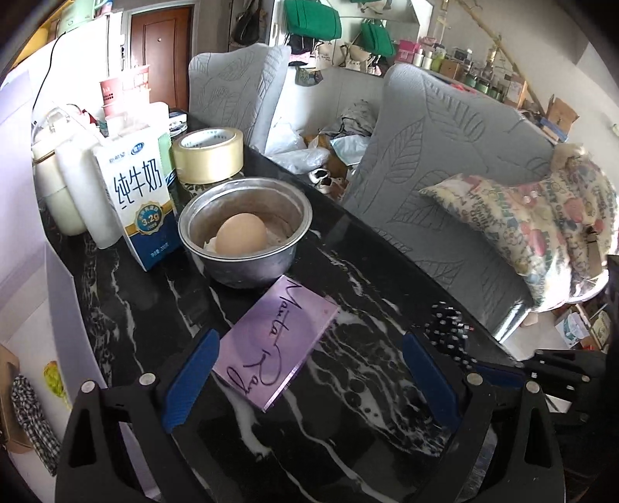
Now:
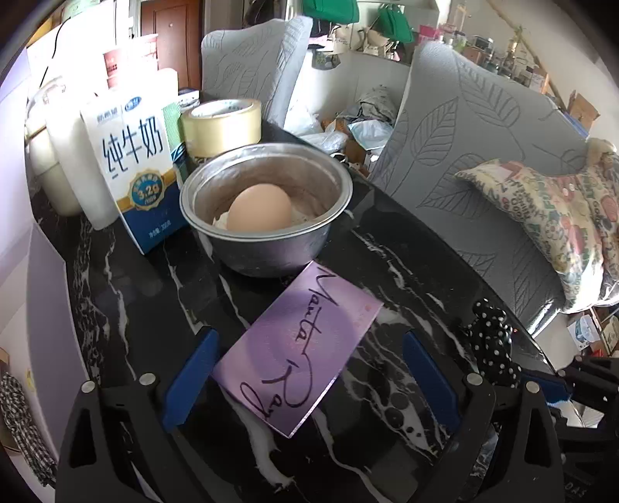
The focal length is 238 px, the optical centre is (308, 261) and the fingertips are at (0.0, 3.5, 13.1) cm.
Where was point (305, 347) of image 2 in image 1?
[276, 340]
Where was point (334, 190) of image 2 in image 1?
[299, 217]
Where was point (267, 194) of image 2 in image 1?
[247, 222]
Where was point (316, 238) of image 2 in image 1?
[285, 257]
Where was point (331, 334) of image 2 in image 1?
[296, 331]
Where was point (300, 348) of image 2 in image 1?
[272, 341]
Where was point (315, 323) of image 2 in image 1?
[284, 322]
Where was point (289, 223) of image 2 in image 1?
[264, 245]
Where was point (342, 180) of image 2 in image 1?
[304, 209]
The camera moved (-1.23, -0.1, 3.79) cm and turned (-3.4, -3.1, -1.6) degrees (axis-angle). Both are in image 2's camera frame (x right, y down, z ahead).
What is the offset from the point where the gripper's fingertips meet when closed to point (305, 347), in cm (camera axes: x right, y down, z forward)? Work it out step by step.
In image 1: (276, 340)
Lens distortion: small
Corrected for the turn = (276, 340) rotated by (3.4, 3.1, 1.6) degrees = (288, 323)
Shift in y = 323 - 347 = -24 px
Pixels from centre = 323 - 261 = 62 px
Depth = (focal length · move down - pixels from centre · move ahead) / shift = (238 · (-0.1) - 62 · 3.79) / (-24) = (-23.8 - 234.98) / (-24) = -258.78 / (-24) = 10.8 cm
Right of the camera ≈ -0.2 cm
Down from the camera ≈ 4.1 cm
Offset = (right, down, depth) - fingertips = (-0.2, 4.1, 10.8) - (0.0, 3.5, 13.1) = (-0.2, 0.6, -2.3) cm
If I closed now, would that point be between the fingertips? yes
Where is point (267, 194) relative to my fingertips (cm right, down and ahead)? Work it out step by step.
In image 1: (247, 222)
Lens distortion: small
Corrected for the turn = (247, 222) rotated by (3.4, 3.1, 1.6) degrees = (261, 206)
Shift in y = 206 - 194 = 12 px
Pixels from centre = 206 - 261 = -55 px
Depth = (focal length · move down - pixels from centre · move ahead) / shift = (238 · (-0.1) - (-55) · 3.79) / 12 = (-23.8 - (-208.45)) / 12 = 184.65 / 12 = 15.4 cm
Right of the camera ≈ -2.7 cm
Down from the camera ≈ -4.5 cm
Offset = (right, down, depth) - fingertips = (-2.7, -4.5, 15.4) - (0.0, 3.5, 13.1) = (-2.7, -8.0, 2.3) cm
If I closed now, would that point be between the fingertips? no
